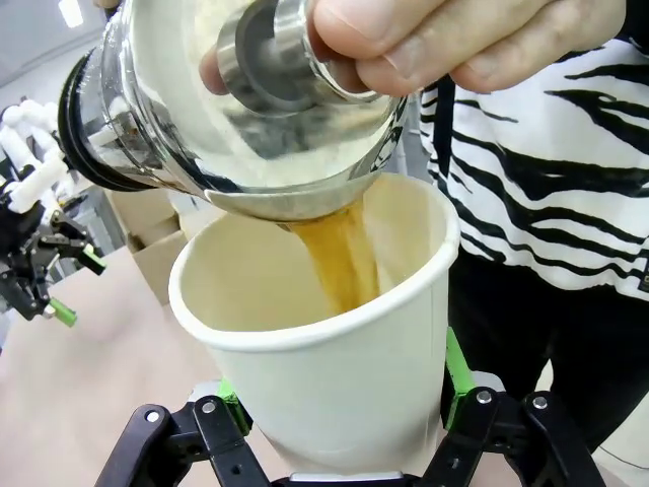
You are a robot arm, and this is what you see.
> camera to the point at x=153, y=303 distance pls
A) 30 centimeters
B) 10 centimeters
C) 18 centimeters
D) 52 centimeters
D) 52 centimeters
> how far away is the point at x=71, y=37 from the camera in this shot
A) 62 centimeters
B) 398 centimeters
C) 214 centimeters
D) 115 centimeters
B) 398 centimeters
> Depth estimate for the point at x=49, y=68, please.
A) 411 centimeters
B) 233 centimeters
C) 724 centimeters
A) 411 centimeters
> How far away does the point at x=72, y=363 sit from the point where this was shot?
A) 68 centimeters
B) 43 centimeters
B) 43 centimeters
> The point at x=43, y=95 closer than 300 centimeters to the lens?
A) Yes
B) No
B) No
> What depth would a depth sensor at the camera report for the point at x=39, y=54?
A) 379 centimeters
B) 116 centimeters
C) 685 centimeters
D) 209 centimeters
A) 379 centimeters
